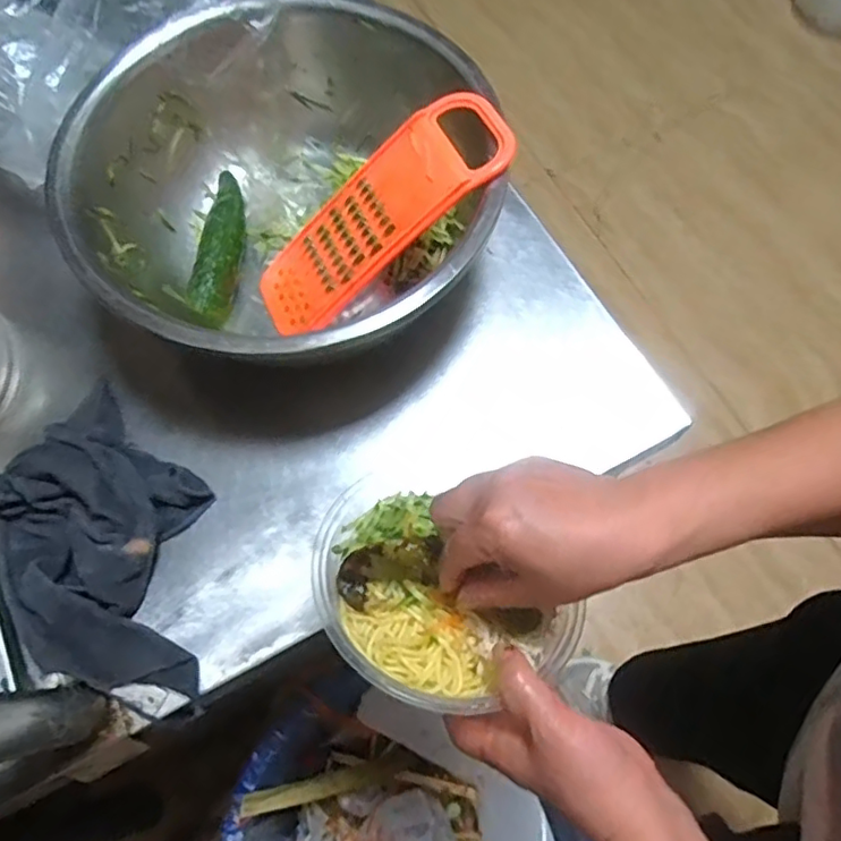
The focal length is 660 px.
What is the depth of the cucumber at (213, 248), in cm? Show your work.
Edge pixels: (237, 182), (202, 318)
Physical size: about 12.3 cm
Apparent size = sqrt((237 - 202)^2 + (318 - 182)^2) = 140 px
Depth = focal length * physical size / apparent size = 660 * 12.3 / 140 = 58.0 cm
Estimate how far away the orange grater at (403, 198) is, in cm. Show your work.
Edge pixels: (266, 312), (496, 111)
Physical size: about 24.1 cm
Apparent size = sqrt((496 - 266)^2 + (312 - 111)^2) = 305 px
Depth = focal length * physical size / apparent size = 660 * 24.1 / 305 = 52.2 cm
